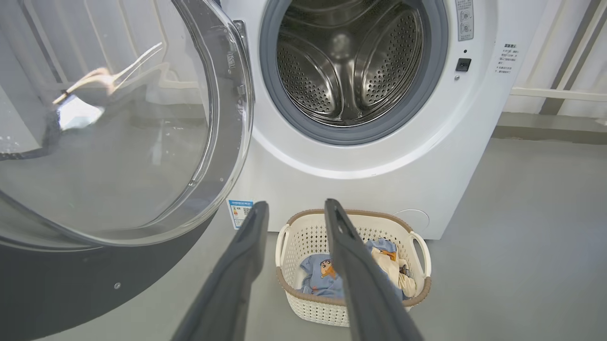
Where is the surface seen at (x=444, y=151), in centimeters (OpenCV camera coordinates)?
(28.4, -2.7, 47.1)

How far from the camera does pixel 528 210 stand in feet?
2.39

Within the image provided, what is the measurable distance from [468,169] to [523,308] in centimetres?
32.9

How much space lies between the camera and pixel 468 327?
0.46 m

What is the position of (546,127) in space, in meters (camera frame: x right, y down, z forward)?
(1.214, -0.189, 1.120)

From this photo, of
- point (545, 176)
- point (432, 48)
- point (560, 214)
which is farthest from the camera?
point (545, 176)

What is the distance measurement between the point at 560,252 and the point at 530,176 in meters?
0.39

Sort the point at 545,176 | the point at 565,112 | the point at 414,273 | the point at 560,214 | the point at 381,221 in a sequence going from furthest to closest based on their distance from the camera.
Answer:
the point at 565,112 → the point at 545,176 → the point at 560,214 → the point at 381,221 → the point at 414,273

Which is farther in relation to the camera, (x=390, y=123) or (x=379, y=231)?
(x=379, y=231)

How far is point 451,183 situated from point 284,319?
0.47 metres

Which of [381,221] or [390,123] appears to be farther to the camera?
[381,221]

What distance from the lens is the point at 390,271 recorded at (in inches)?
18.02

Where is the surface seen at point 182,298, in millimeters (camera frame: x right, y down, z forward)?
(-276, 306, 528)

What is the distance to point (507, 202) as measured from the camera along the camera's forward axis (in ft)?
2.49

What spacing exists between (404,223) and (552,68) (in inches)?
53.32

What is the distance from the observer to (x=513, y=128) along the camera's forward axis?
116.0 centimetres

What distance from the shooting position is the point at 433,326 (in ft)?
1.52

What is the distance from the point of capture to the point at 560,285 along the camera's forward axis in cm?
51.8

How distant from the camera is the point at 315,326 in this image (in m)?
0.47

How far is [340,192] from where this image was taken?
0.55 meters

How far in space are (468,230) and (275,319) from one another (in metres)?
0.58

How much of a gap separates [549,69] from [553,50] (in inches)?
3.85

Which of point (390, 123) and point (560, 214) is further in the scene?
point (560, 214)
